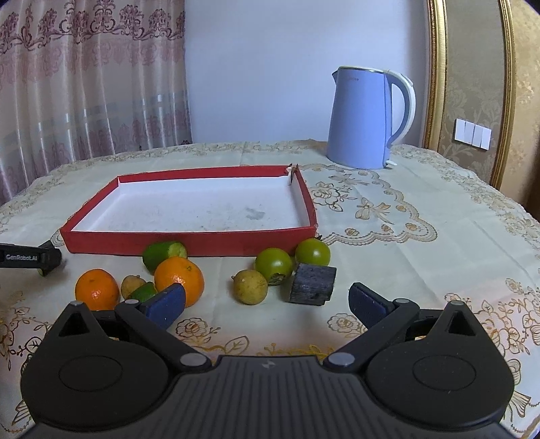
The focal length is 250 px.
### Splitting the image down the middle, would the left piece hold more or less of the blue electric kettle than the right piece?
less

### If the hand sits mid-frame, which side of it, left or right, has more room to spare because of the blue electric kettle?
left

